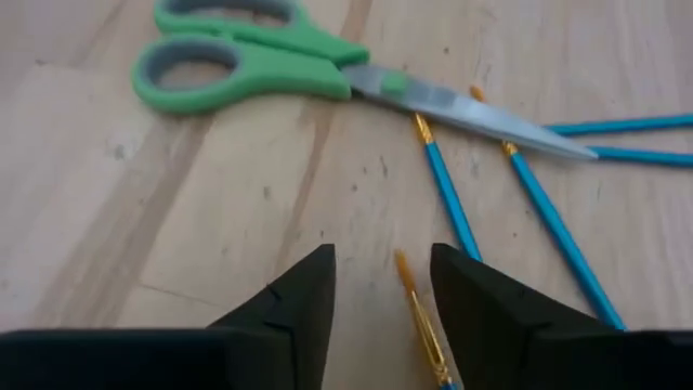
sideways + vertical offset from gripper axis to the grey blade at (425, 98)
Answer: 0.8 inches right and 1.7 inches up
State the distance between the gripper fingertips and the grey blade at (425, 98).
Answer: ~2.8 inches
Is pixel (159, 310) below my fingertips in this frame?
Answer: Yes
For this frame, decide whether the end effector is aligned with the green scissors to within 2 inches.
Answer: No
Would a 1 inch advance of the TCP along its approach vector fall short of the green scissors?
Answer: Yes
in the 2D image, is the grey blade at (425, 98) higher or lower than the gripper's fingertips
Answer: Higher
